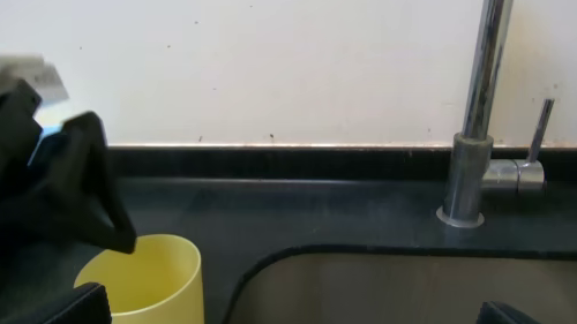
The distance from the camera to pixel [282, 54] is 465 mm.
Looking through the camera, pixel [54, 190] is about 151 mm away.
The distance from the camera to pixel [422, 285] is 380 mm.
